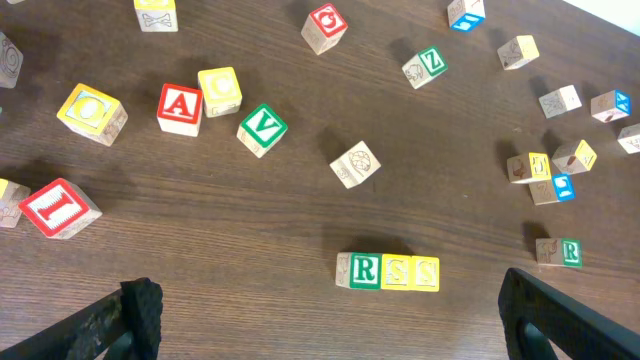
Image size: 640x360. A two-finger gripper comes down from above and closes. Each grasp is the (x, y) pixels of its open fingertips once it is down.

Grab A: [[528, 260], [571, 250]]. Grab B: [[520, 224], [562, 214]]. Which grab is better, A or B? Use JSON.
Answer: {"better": "A", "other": "misses"}

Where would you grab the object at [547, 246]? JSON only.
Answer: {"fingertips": [[550, 233], [554, 272]]}

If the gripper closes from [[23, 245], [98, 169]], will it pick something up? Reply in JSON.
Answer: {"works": true}

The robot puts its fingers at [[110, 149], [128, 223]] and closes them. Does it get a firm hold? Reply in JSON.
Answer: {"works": false, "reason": "misses"}

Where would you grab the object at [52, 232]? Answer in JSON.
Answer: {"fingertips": [[33, 235], [102, 188]]}

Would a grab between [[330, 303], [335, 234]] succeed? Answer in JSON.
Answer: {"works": false, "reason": "off_balance"}

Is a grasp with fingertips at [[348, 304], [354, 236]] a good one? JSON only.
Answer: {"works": true}

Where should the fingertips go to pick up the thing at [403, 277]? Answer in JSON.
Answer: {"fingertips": [[381, 299], [382, 243]]}

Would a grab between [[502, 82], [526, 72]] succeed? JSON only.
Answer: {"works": false, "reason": "slips"}

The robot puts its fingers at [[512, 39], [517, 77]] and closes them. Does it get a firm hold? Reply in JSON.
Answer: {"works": true}

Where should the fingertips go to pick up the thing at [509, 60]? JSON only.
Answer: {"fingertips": [[501, 37], [522, 75]]}

